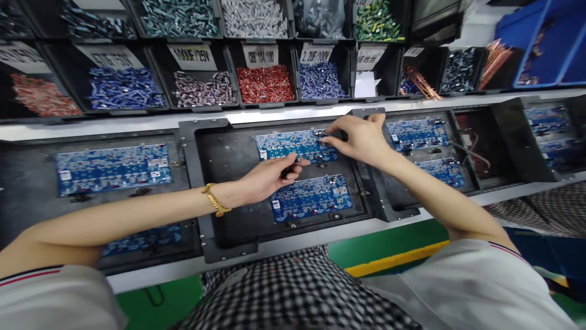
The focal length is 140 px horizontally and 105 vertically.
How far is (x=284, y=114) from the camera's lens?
29.0 centimetres

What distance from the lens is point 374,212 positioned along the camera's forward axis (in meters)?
0.285

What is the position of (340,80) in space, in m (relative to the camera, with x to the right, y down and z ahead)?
(0.110, -0.249, 0.316)

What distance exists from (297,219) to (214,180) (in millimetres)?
185

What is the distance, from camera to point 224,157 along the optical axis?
0.268 metres

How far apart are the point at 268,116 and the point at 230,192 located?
20.7 cm

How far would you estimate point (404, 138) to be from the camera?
34.2cm

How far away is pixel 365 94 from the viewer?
49.9 cm

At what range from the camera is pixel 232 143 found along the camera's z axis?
272 mm

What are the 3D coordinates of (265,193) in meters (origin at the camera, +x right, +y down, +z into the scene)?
(-0.036, 0.052, 0.206)

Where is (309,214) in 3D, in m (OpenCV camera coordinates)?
(0.037, 0.127, 0.281)

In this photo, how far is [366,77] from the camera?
0.487 m

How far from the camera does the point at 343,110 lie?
32.2cm

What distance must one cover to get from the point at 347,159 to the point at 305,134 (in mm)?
114

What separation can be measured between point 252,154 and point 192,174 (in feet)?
0.350

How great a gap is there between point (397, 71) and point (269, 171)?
399 mm

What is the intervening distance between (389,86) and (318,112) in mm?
212

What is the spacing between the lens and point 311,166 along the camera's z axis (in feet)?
0.963
